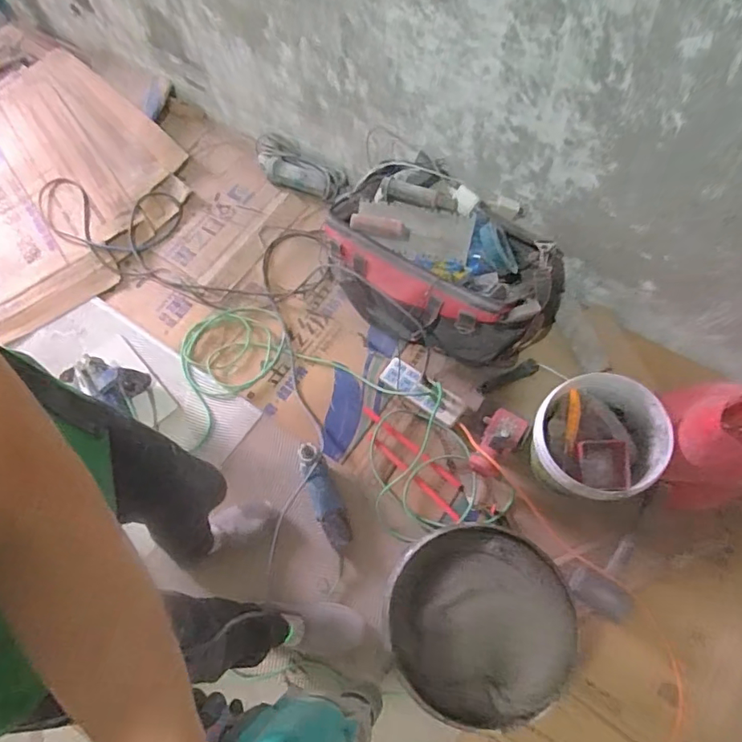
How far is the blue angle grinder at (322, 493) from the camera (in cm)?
120.0
